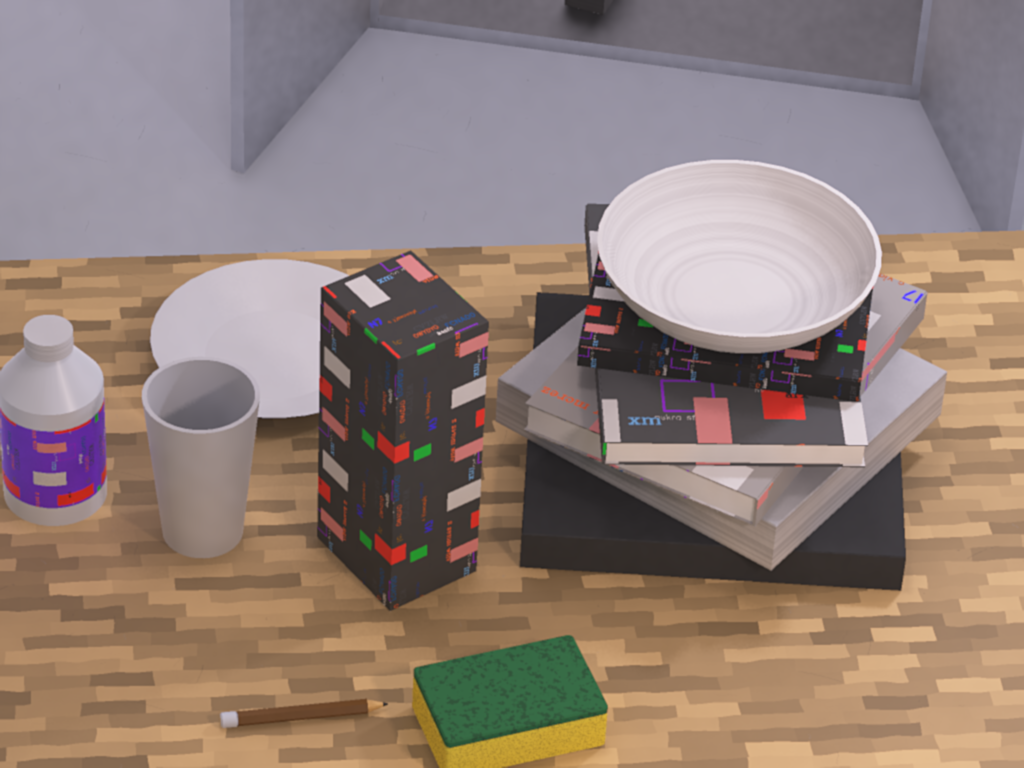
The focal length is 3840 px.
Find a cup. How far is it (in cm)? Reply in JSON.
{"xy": [201, 451], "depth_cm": 232.2}
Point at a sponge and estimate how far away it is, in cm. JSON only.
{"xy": [510, 705], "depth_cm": 225.8}
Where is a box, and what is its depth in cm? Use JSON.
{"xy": [400, 428], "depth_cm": 226.8}
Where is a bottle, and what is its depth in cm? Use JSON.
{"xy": [52, 427], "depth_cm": 235.5}
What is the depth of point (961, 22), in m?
3.733
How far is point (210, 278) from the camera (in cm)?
257.4
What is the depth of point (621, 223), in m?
2.411
